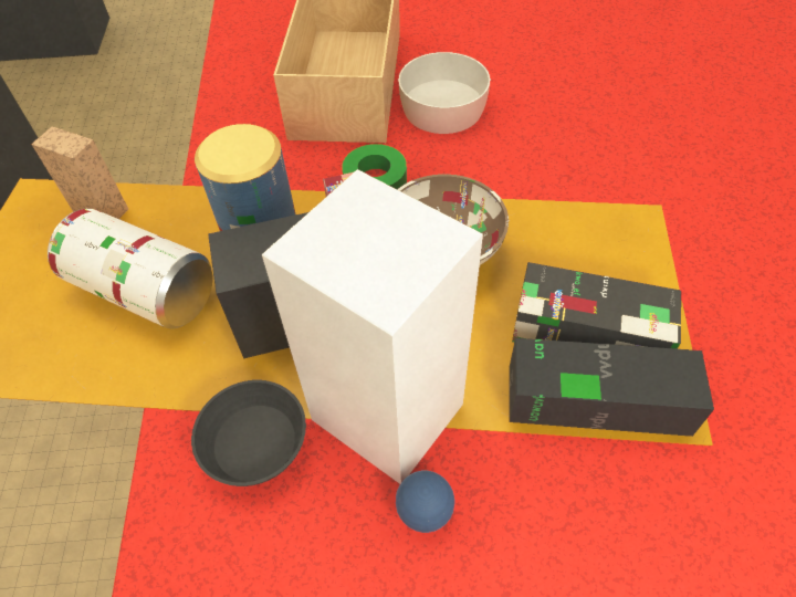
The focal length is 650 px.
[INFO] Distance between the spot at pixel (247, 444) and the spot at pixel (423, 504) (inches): 5.7
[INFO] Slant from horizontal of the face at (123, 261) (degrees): 22
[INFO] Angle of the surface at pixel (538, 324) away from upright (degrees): 0
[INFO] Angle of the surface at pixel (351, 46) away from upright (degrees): 90
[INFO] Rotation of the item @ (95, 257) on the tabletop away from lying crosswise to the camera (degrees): 27
